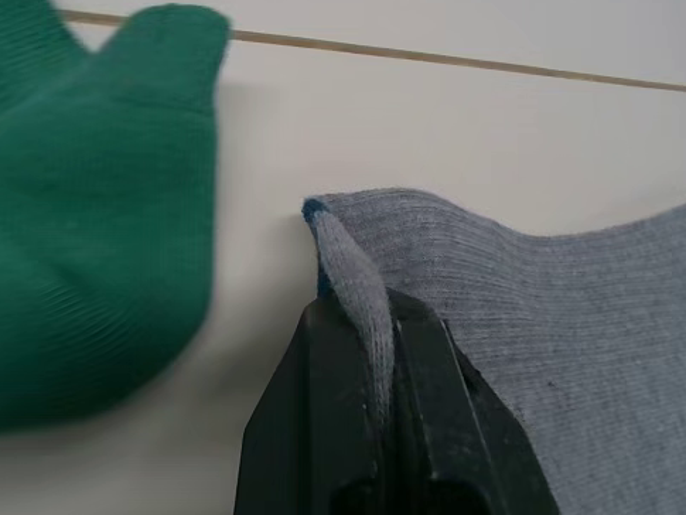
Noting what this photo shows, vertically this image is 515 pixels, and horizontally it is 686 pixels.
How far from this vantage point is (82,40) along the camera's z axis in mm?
131

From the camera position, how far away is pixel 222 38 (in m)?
0.13

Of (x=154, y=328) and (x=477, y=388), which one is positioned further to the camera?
(x=154, y=328)

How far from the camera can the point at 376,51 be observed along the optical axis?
177mm

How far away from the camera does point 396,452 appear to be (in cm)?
6.6

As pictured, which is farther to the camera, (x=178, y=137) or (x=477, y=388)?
(x=178, y=137)

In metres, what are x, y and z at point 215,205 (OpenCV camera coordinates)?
(-0.027, -0.011, 0.115)

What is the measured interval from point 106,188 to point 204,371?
3.9cm

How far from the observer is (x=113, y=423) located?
9.6cm

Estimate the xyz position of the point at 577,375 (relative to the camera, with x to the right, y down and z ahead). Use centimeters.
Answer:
(4.6, 2.3, 11.1)

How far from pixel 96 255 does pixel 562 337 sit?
0.09m

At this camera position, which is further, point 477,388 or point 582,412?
point 582,412

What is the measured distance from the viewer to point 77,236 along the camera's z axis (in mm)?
94

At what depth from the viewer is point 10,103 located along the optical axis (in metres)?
0.11

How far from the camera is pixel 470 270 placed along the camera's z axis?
0.10 meters

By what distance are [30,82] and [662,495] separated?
15.0 cm

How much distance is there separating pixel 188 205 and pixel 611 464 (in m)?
0.09

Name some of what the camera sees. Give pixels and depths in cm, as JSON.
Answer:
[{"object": "grey sock", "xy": [593, 336], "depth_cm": 11.8}, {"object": "green sock", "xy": [14, 208], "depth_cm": 9.4}]
